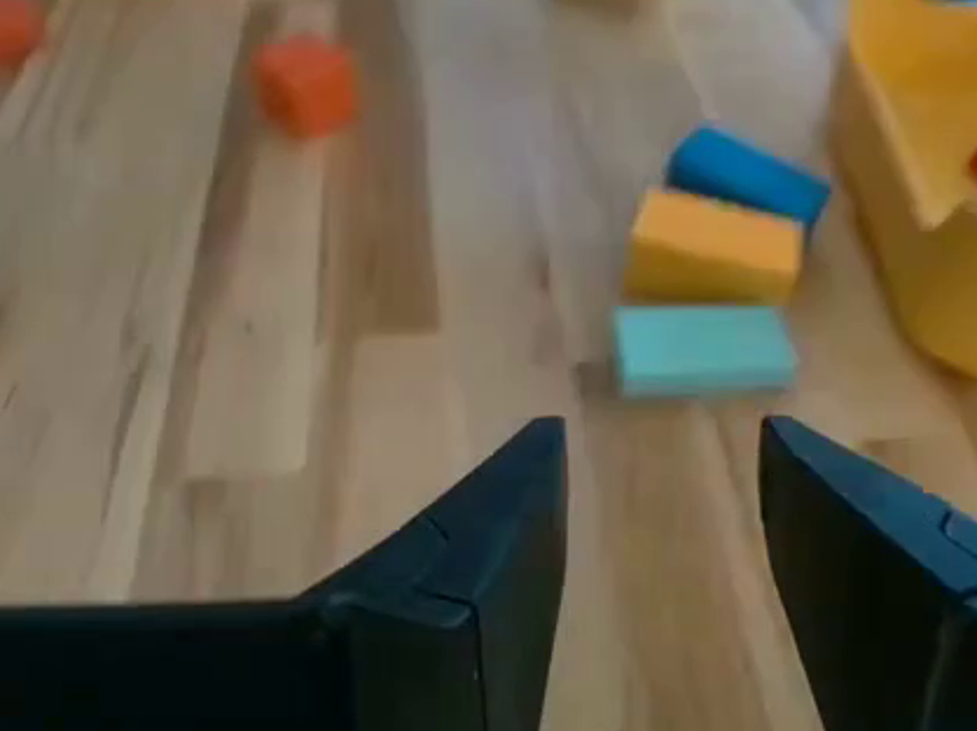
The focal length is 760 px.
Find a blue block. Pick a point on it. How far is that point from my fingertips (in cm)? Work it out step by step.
Where the fingertips would meet: pixel (674, 446), depth ~ 10.9 cm
Blue block: pixel (693, 349), depth ~ 26.0 cm
Ahead = object depth - fingertip depth = 26.0 - 10.9 = 15.1 cm
Right of the fingertips ~ 2.1 cm
Down from the fingertips ~ -0.8 cm
Distance = sqrt(ahead**2 + right**2 + down**2) = sqrt(15.1**2 + 2.1**2 + (-0.8)**2) = 15.3 cm
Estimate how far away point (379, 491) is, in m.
0.231
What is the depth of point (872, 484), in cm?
8.1
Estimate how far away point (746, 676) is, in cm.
20.9
